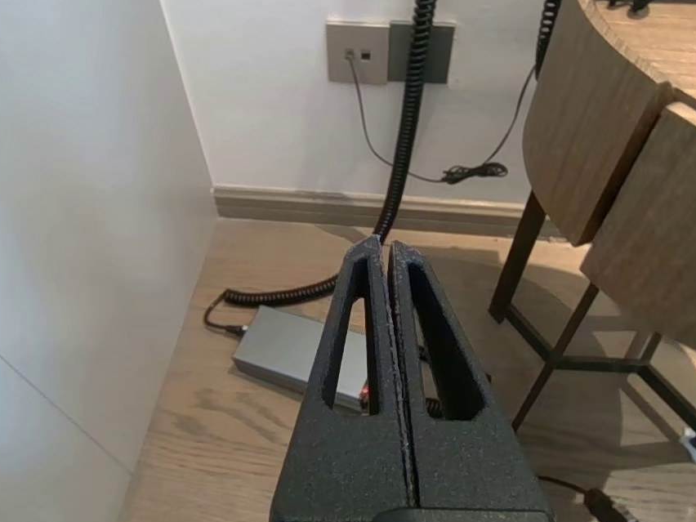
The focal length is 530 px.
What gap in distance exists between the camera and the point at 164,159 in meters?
0.78

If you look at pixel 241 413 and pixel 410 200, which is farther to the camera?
pixel 410 200

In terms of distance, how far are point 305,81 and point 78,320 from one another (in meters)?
0.46

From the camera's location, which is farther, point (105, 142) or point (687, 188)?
point (105, 142)

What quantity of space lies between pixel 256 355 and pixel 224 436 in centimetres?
12.8

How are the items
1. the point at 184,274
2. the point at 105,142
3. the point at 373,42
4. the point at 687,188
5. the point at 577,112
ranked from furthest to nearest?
the point at 184,274 > the point at 373,42 > the point at 105,142 > the point at 577,112 > the point at 687,188

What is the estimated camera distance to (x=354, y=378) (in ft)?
2.43

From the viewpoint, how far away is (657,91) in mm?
320

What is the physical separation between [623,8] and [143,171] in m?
0.59

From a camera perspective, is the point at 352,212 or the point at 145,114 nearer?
the point at 145,114

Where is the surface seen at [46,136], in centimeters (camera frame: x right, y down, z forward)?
(-29.6, -12.2, 51.3)

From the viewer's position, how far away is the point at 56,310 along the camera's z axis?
55.1cm

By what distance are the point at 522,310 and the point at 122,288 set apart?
25.02 inches

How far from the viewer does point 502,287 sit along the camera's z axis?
83.6 centimetres

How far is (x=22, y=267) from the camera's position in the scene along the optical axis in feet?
1.62

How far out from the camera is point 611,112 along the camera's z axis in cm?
35.6

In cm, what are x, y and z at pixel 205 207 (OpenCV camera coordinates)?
(-25.9, -9.8, 95.6)

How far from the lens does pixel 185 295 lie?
2.965 ft

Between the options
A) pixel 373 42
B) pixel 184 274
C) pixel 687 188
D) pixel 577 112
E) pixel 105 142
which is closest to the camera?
pixel 687 188

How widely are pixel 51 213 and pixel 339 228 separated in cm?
57.0

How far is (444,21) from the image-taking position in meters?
0.70

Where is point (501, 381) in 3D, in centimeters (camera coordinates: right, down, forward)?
(24.0, 18.9, 82.3)

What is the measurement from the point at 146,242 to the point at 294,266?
297 mm
